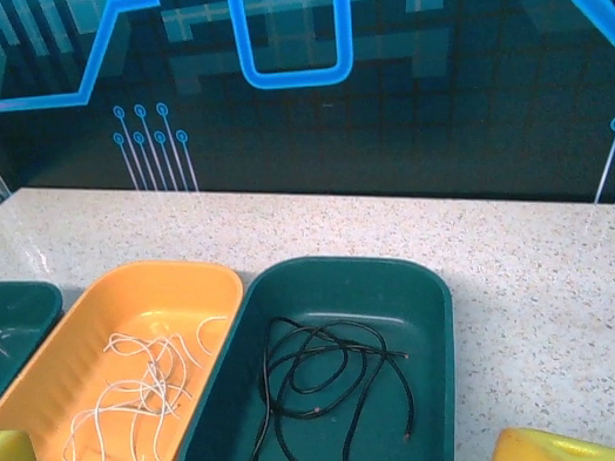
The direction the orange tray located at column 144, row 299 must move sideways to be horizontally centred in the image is right.
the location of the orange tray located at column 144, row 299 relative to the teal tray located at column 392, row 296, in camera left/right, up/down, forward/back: 0.236 m left, 0.006 m down and 0.076 m forward
